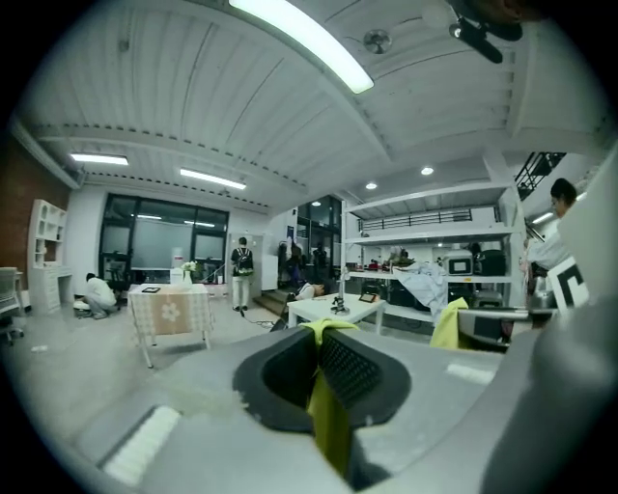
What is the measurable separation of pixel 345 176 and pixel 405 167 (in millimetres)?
1035

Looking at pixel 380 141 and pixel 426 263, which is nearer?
pixel 426 263

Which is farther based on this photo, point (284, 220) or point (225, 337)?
point (284, 220)

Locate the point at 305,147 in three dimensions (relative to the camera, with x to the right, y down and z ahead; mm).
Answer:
(-113, -1574, 1924)

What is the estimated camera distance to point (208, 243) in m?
3.538

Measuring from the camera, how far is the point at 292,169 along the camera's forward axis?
2.509m

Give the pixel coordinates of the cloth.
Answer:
(330, 425)

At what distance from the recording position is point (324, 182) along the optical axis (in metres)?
2.802

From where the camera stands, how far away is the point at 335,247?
23.797ft

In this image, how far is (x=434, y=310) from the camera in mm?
1032

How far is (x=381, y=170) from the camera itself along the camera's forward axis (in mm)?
2003

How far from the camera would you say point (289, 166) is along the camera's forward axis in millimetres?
2422

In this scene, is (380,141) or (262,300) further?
(262,300)

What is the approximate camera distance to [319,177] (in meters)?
2.752

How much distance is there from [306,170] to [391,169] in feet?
4.890

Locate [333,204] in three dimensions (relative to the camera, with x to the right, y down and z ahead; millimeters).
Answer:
(1086, -2521, 7492)

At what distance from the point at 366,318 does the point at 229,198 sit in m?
4.469

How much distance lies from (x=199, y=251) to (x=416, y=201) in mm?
4681
